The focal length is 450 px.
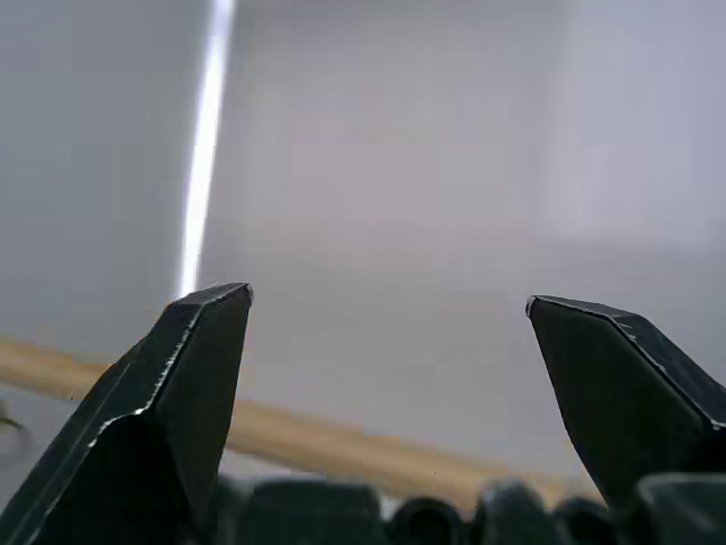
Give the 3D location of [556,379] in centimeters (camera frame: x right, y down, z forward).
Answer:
(4.1, 2.2, 9.2)

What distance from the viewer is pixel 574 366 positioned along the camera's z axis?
84mm

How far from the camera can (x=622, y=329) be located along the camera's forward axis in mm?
71

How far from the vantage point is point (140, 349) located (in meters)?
0.067

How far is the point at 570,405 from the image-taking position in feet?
0.282

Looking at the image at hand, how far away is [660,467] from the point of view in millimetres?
63

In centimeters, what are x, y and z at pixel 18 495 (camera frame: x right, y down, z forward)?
(-4.1, 2.7, 5.3)

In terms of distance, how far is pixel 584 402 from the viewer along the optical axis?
0.264 ft

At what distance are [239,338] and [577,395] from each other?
6.8 centimetres

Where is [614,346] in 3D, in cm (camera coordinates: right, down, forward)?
(4.1, 1.2, 7.2)

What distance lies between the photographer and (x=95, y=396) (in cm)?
6.0

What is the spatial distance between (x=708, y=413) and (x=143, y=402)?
7.3 centimetres

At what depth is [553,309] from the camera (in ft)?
0.309

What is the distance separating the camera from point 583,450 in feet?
0.266
